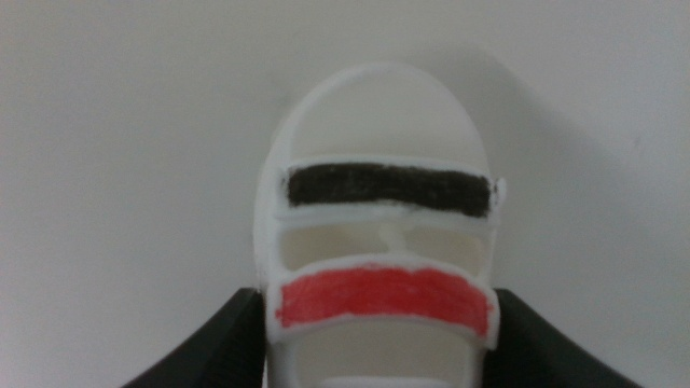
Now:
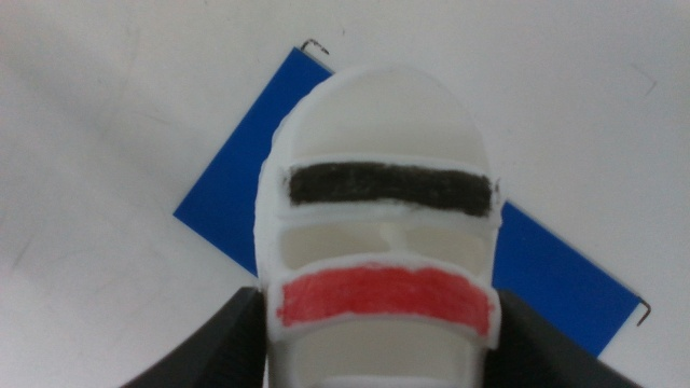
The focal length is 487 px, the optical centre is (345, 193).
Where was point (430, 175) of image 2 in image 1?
on the gripper
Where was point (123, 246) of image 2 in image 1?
out of view
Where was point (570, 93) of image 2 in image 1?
out of view
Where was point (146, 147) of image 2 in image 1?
out of view
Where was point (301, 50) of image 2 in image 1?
out of view
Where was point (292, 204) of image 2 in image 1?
moved
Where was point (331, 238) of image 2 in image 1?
moved
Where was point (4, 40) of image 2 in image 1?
out of view
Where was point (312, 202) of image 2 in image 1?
moved
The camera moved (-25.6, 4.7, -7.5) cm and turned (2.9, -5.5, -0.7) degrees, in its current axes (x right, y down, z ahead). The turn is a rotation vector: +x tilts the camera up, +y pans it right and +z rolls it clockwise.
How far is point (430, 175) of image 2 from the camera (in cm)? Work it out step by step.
In image 1: it moves with the camera, so can't triangulate
Estimated depth ≈ 10.4 cm
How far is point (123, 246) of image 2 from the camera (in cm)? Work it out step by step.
In image 1: out of view, so can't triangulate
Estimated depth ≈ 24.8 cm
